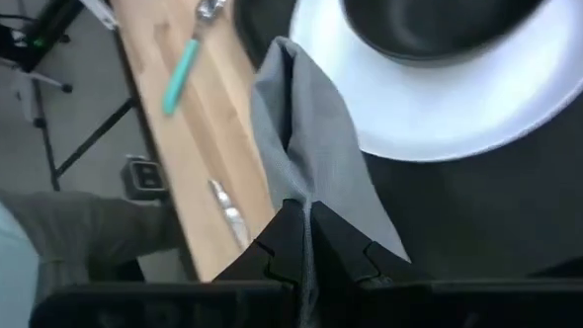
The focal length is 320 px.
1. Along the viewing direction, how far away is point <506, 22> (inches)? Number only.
8.9
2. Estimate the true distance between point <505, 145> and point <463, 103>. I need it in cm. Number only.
4.8
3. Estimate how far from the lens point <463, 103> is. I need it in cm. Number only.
28.4
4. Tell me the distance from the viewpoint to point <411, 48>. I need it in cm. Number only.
30.1
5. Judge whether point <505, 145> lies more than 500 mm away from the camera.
No.
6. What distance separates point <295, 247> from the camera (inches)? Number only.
2.8
